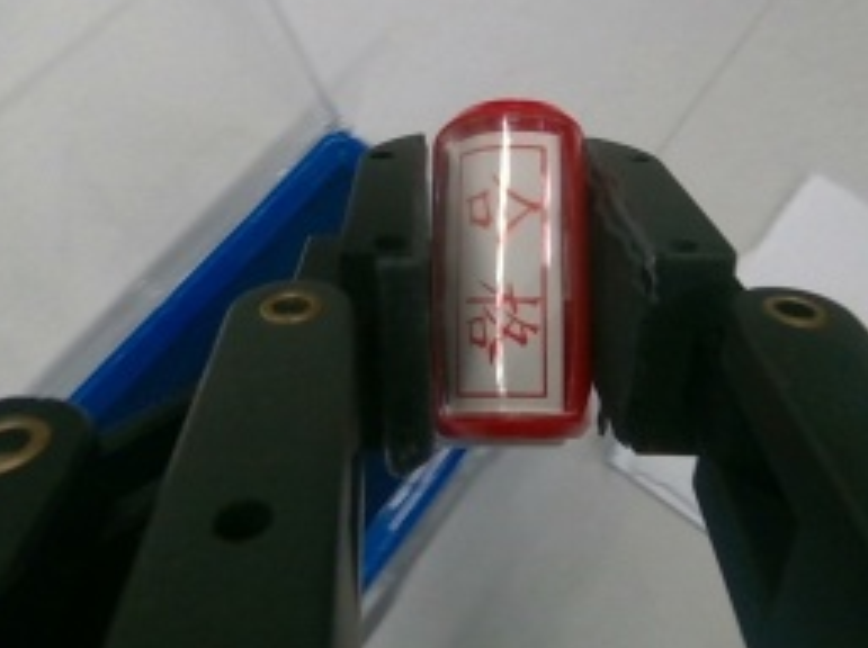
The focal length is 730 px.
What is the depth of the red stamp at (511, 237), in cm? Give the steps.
Physical span ~ 4.8 cm
Opposite edges: (511, 102), (511, 440)
Span in the image = 440 - 102 = 338 px
Depth = focal length * physical span / span in the image = 730 * 4.8 / 338 = 10.4 cm
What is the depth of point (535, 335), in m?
0.100
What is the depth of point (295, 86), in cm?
22.9
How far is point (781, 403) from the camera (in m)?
0.066
